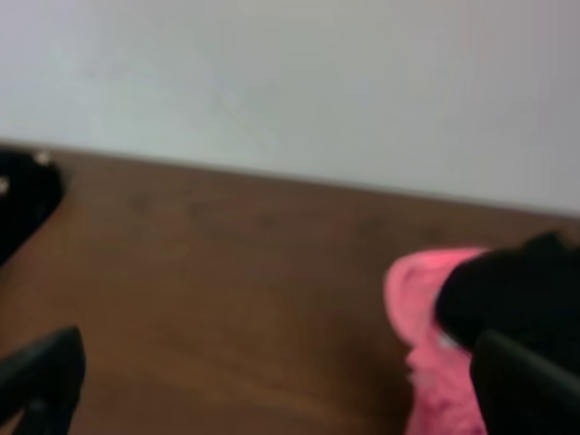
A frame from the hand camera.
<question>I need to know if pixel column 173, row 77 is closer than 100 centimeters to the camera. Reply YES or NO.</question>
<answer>YES.</answer>
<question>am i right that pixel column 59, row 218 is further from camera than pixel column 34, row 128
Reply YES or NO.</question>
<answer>NO.</answer>
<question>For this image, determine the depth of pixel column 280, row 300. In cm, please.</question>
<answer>44.5 centimeters.</answer>
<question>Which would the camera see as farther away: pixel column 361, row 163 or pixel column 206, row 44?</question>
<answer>Pixel column 361, row 163.</answer>
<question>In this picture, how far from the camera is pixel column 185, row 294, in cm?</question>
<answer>44.9 centimeters.</answer>
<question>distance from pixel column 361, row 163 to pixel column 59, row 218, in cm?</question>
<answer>43.9 centimeters.</answer>
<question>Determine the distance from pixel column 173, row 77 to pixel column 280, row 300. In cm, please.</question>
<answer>34.7 centimeters.</answer>
